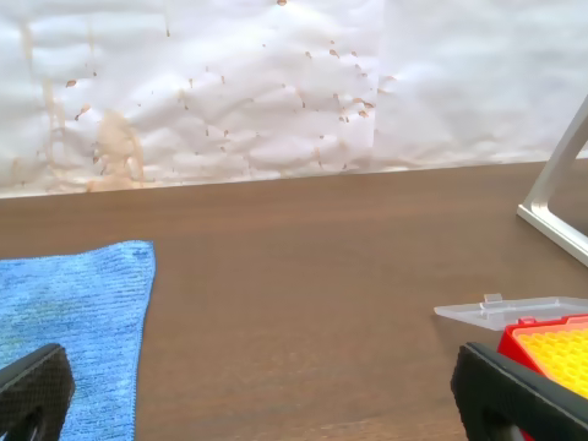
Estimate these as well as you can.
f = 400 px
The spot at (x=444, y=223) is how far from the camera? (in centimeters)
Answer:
approx. 51.9 cm
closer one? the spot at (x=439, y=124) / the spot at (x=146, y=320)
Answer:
the spot at (x=146, y=320)
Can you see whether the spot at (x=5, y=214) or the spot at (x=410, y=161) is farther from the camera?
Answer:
the spot at (x=410, y=161)
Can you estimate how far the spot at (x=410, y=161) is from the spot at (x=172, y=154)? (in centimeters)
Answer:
approx. 38.1 cm
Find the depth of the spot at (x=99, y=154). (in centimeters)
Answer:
approx. 55.9 cm
